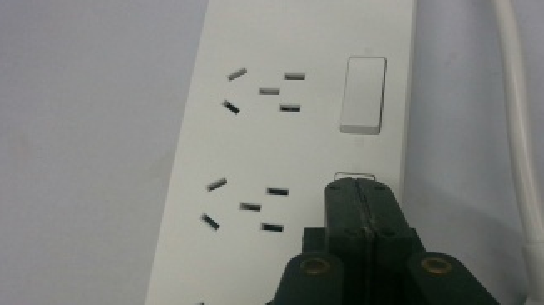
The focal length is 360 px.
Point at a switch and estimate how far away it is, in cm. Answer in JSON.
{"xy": [361, 112], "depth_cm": 12.5}
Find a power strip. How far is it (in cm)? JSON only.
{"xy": [296, 115], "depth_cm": 13.1}
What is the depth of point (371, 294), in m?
0.077
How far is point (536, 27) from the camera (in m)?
0.146
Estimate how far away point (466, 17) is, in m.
0.153
